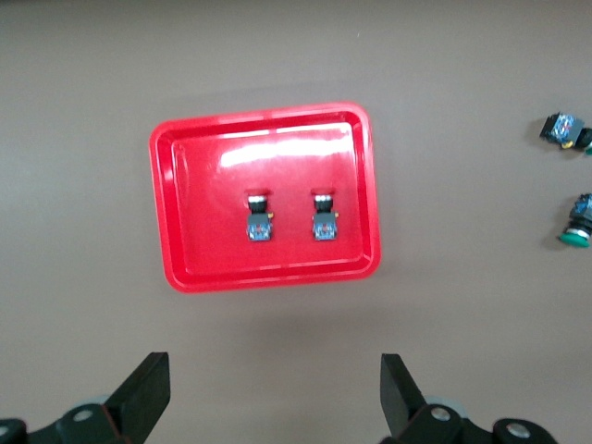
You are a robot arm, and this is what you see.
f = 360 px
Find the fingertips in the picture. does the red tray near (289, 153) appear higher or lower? The red tray near (289, 153) is higher in the picture.
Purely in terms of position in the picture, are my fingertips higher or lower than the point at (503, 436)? In the picture, the fingertips appear higher than the point at (503, 436).
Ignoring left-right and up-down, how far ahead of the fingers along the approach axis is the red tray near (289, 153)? 40.3 cm in the pointing direction.
